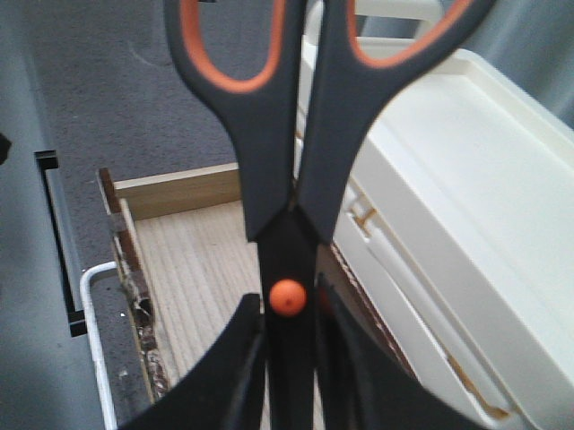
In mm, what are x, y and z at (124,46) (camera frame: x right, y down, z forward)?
(-261, -258, 725)

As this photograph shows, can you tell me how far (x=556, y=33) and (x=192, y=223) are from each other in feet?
1.808

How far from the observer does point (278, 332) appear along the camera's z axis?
0.106 meters

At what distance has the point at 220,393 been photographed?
0.231 feet

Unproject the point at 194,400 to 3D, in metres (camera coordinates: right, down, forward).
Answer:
(-0.014, 0.030, 0.068)

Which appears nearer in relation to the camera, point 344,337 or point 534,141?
point 344,337

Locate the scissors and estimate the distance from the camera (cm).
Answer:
(285, 171), 9.7 cm

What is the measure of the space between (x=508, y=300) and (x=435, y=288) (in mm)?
48

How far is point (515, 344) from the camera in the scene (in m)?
0.244

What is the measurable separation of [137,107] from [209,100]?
0.557 m

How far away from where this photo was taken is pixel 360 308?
0.343 metres

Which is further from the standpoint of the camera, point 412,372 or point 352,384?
point 412,372

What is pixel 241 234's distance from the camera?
1.417 feet

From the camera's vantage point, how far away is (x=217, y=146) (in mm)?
595

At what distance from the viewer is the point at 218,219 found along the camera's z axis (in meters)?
0.441

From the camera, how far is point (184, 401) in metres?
0.068

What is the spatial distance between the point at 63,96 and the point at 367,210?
457 mm

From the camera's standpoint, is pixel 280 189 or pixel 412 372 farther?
pixel 412 372
